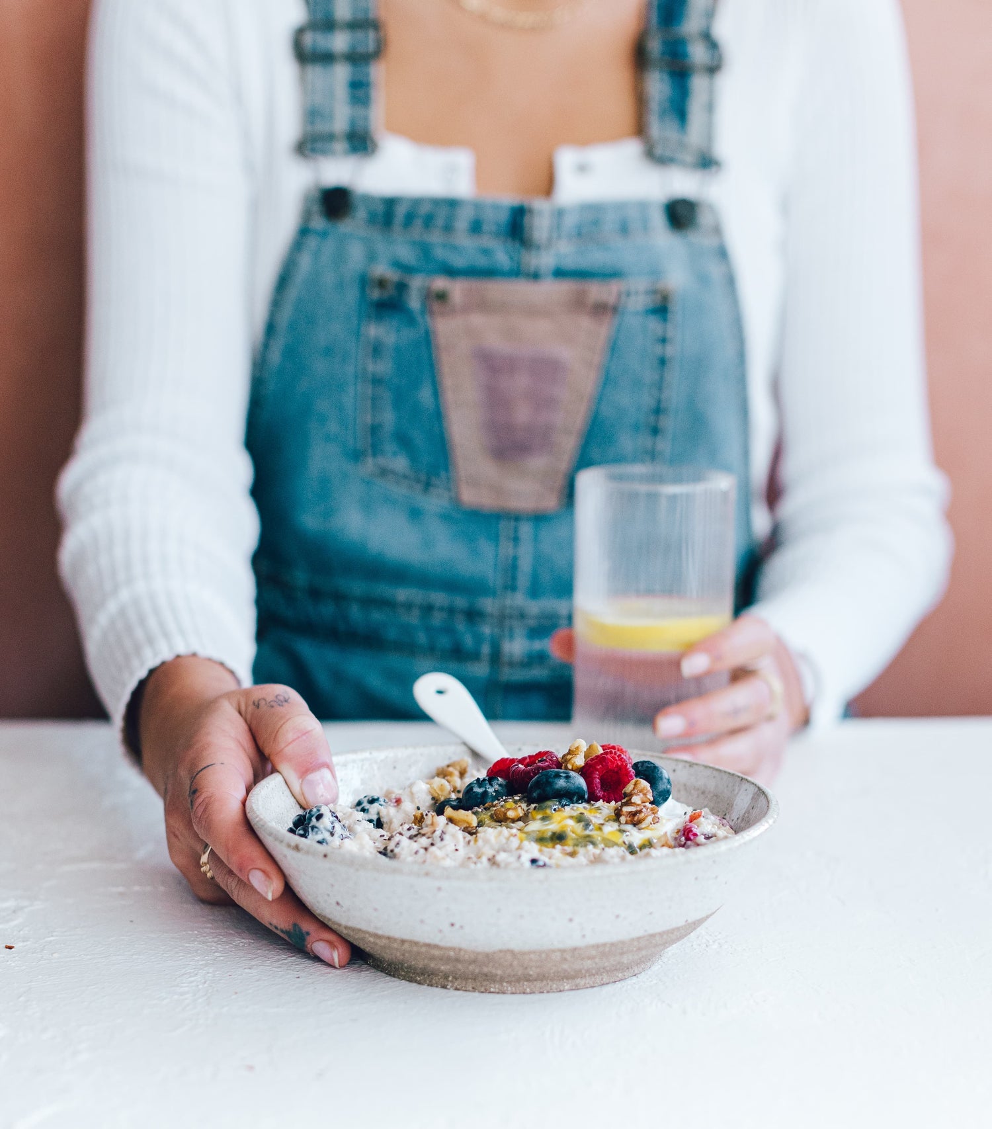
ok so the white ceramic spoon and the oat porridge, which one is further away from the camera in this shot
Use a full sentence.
In terms of distance to the camera, between the white ceramic spoon and the oat porridge the larger belongs to the white ceramic spoon.
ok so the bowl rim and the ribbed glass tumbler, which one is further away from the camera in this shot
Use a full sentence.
In terms of distance to the camera, between the bowl rim and the ribbed glass tumbler the larger belongs to the ribbed glass tumbler.
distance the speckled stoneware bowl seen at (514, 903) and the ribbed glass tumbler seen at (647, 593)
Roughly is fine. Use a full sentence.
The real-world distance between the speckled stoneware bowl seen at (514, 903) and the ribbed glass tumbler seen at (647, 593) is approximately 30 centimetres.
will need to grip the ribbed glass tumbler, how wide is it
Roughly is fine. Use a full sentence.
The ribbed glass tumbler has a width of 8 centimetres.
